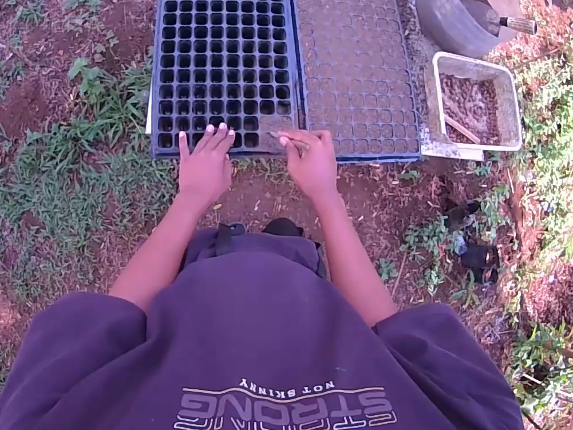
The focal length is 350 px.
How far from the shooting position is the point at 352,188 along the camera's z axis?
4.998 feet

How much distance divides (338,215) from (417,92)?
465 millimetres

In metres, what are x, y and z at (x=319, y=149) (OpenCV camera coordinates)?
(0.050, -0.098, 0.523)

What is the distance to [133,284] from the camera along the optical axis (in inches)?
15.44

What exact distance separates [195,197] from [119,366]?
31.6 centimetres

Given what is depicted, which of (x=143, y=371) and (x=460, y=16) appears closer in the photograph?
(x=143, y=371)

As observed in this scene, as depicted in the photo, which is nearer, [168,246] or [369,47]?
[168,246]

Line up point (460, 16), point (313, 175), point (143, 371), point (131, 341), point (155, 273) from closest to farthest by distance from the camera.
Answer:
point (143, 371) < point (131, 341) < point (155, 273) < point (313, 175) < point (460, 16)

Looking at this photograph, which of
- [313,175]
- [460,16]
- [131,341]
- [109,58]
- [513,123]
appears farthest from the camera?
[109,58]

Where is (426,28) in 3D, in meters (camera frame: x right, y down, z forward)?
(0.357, -0.437, 0.722)

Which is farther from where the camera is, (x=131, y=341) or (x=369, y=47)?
(x=369, y=47)

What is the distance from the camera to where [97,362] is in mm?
231

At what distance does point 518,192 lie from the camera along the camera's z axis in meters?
1.589

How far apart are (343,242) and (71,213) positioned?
1.247 metres

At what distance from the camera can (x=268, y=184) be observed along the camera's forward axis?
4.687 feet

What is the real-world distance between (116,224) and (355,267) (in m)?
1.154

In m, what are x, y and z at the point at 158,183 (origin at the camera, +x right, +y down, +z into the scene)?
(-0.512, -0.121, 1.337)

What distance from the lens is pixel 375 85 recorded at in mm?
696

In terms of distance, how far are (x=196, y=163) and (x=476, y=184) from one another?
1446 millimetres

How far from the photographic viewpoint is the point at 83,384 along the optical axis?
201 mm

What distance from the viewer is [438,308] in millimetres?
408

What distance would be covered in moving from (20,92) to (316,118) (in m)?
1.345

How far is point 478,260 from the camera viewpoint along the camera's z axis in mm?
1425
